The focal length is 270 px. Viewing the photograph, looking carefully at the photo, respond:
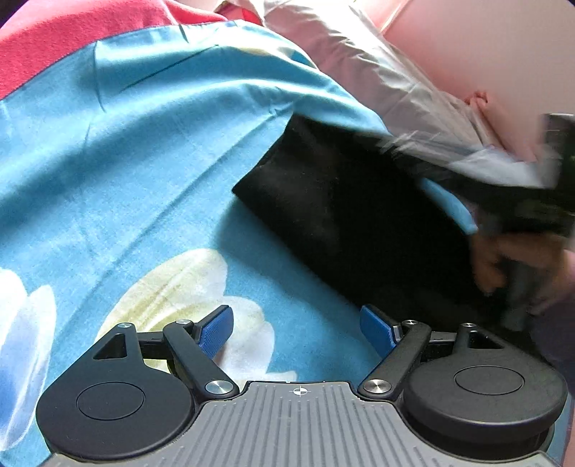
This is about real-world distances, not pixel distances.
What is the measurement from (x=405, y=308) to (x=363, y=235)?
0.230 feet

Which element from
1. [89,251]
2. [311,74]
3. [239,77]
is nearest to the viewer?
[89,251]

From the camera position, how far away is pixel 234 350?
0.504 ft

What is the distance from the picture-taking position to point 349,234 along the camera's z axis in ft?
0.685

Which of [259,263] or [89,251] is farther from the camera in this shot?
[259,263]

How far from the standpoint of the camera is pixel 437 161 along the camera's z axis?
0.477ft

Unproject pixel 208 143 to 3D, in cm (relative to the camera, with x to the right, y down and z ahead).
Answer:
(-7.6, -8.6, 20.9)

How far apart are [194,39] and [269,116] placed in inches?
6.04

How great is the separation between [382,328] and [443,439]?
0.072 meters

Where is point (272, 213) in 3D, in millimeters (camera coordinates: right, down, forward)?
(-18, -23, 193)

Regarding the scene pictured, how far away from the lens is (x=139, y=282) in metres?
0.145

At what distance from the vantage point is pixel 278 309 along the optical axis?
0.180 meters

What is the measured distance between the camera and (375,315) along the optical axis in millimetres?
123

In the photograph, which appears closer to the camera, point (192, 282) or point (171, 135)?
point (192, 282)

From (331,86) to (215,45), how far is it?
17.7cm

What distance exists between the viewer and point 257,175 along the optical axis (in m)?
0.198

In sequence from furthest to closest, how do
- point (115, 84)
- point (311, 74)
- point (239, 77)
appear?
point (311, 74)
point (239, 77)
point (115, 84)

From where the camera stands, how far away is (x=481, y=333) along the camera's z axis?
8.3cm

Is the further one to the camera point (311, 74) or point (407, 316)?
point (311, 74)

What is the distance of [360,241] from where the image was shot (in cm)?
21.0

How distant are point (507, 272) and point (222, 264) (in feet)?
0.753

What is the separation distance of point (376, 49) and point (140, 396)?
3.339 feet

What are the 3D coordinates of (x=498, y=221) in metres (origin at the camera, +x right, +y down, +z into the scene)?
(0.151, -0.017, 0.159)
